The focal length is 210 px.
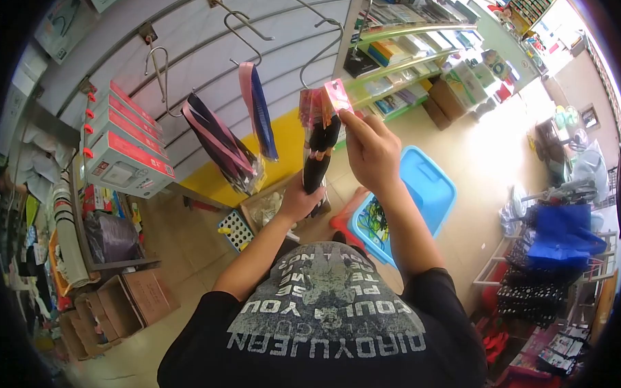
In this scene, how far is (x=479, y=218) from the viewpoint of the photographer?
5.534 ft

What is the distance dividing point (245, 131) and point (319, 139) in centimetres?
40.4

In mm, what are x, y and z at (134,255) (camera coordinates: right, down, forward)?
(-1424, 505, 1192)

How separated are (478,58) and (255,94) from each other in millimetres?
1693

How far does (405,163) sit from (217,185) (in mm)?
907

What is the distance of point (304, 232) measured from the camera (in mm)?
1505

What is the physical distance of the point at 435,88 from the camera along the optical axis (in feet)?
4.75

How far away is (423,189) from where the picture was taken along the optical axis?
3.182 ft

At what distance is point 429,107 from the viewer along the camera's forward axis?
1697mm

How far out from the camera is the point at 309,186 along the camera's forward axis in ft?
1.44

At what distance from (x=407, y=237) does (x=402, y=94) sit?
1.62 meters

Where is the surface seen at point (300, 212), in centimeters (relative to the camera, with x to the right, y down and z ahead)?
(-2.0, 3.9, 43.6)

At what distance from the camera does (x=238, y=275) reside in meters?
0.40

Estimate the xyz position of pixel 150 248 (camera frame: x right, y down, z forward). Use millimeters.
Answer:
(-1281, 440, 1279)

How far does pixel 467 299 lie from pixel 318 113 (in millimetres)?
2220

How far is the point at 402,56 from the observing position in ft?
2.66

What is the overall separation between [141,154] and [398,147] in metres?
0.38

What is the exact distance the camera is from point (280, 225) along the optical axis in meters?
0.43
